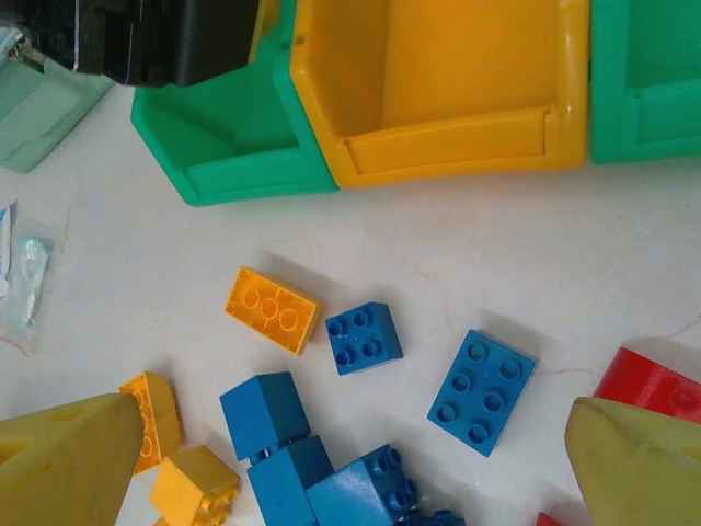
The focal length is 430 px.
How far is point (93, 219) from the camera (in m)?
0.405
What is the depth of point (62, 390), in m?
0.387
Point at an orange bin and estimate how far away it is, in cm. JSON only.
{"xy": [417, 88], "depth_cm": 25.1}
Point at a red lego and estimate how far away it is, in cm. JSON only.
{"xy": [633, 380], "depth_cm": 17.1}
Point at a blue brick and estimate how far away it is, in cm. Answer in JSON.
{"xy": [487, 377], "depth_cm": 19.4}
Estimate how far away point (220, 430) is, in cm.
29.0
